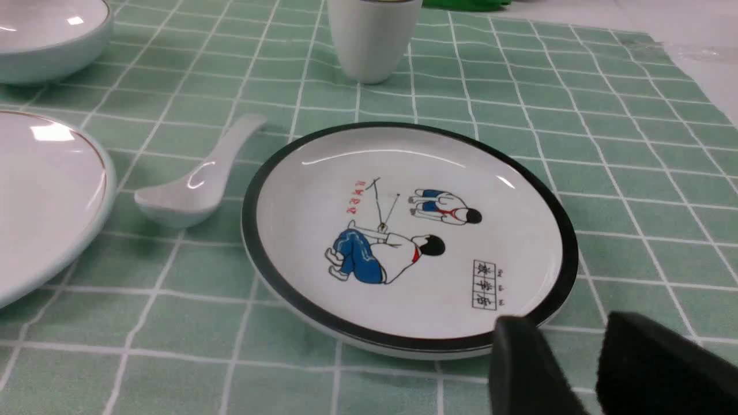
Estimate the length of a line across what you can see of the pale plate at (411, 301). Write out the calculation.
True size: about 18.4 cm
Edges: (243, 208), (575, 274)
Size in pixels = sqrt((575 - 243)^2 + (274 - 208)^2) = 338 px
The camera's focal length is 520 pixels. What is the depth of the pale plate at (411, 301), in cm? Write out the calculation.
Depth = focal length * true size / size in pixels = 520 * 18.4 / 338 = 28.3 cm
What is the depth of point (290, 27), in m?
0.51
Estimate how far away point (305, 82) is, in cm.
43.8
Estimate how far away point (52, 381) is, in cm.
22.5
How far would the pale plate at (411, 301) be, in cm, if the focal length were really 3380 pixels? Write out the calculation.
Depth = focal length * true size / size in pixels = 3380 * 18.4 / 338 = 184.0 cm
